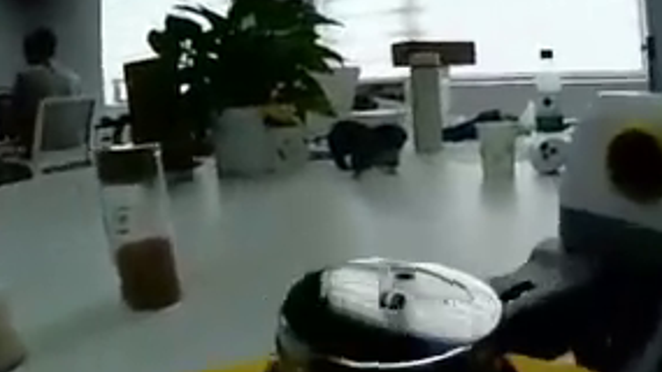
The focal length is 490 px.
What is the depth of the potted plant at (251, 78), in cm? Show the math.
Physical size ~ 31.6 cm
Endpoints: (176, 107), (328, 49)
Apparent size = sqrt((328 - 176)**2 + (107 - 49)**2) = 163 px
Depth = focal length * physical size / apparent size = 490 * 31.6 / 163 = 95.0 cm
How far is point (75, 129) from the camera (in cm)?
218.7
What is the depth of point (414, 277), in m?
0.10
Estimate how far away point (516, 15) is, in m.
2.21
